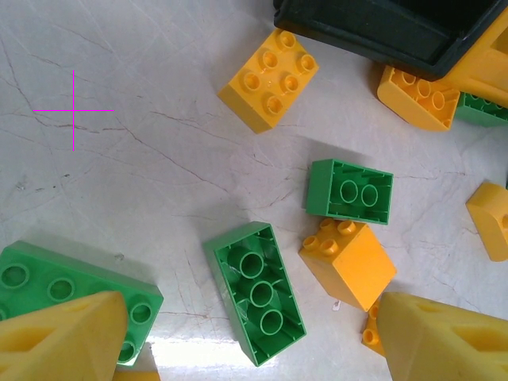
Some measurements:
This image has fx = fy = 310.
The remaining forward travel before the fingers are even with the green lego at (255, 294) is 2.0 inches.
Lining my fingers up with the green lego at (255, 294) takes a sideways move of 0.1 inches right.
